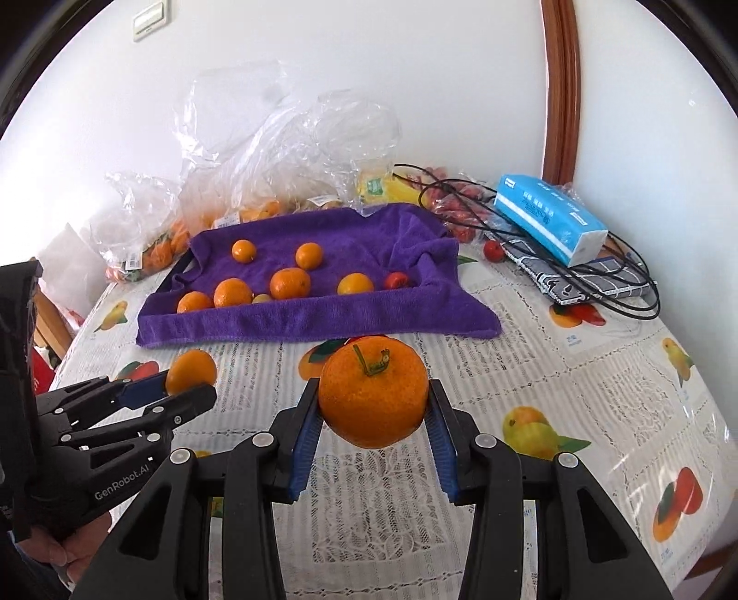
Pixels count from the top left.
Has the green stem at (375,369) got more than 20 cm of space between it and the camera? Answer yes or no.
no
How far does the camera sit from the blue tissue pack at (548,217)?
Looks like 29.4 cm.
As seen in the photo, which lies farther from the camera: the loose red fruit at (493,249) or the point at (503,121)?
The more distant is the point at (503,121).
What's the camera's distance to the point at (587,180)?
The point at (587,180) sits about 41.7 cm away.
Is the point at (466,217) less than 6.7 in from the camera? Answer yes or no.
no
